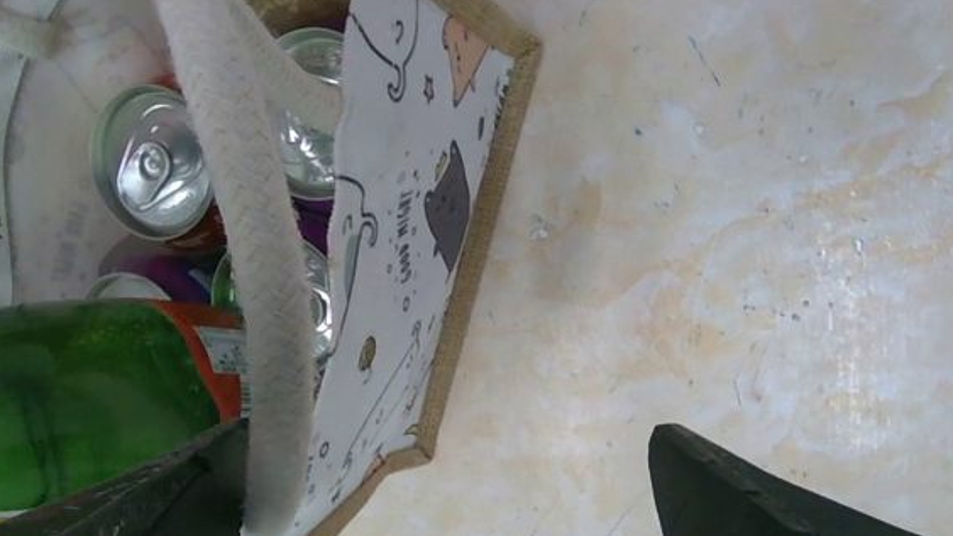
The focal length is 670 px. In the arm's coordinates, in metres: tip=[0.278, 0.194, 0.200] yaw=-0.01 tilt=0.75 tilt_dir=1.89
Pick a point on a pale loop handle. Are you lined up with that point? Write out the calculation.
Pale loop handle: pixel (242, 242)
Spot straight below the gripper: (570, 328)
Gap right in the image: about -0.015 m
Gap up in the image: about 0.044 m
Image right, in the arm's axes = (cos(yaw), sin(yaw)) = (cos(-0.01), sin(-0.01)) = (1.000, -0.010)
Image up, in the arm's axes = (-sin(yaw), cos(yaw)) = (0.010, 1.000)
Move = gap right * image right + gap up * image up = -0.015 * (1.000, -0.010) + 0.044 * (0.010, 1.000) = (-0.015, 0.044) m
New position = tip + move = (0.278, 0.194) + (-0.015, 0.044) = (0.263, 0.238) m
Length of the move = sqrt((-0.015)^2 + 0.044^2) = 0.046 m
Lined up (within 0.02 m)? 0.046 >= 0.02, so no
